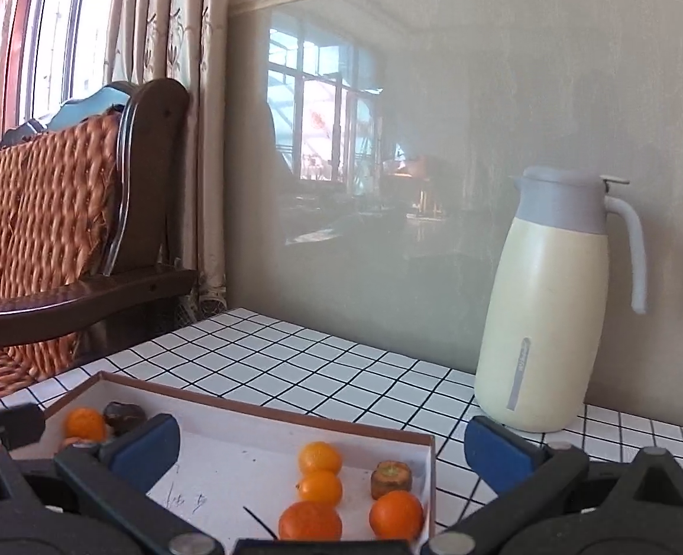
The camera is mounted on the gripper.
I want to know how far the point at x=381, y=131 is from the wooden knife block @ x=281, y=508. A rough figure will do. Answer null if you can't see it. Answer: null
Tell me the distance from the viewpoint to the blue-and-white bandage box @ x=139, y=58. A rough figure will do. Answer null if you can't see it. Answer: null
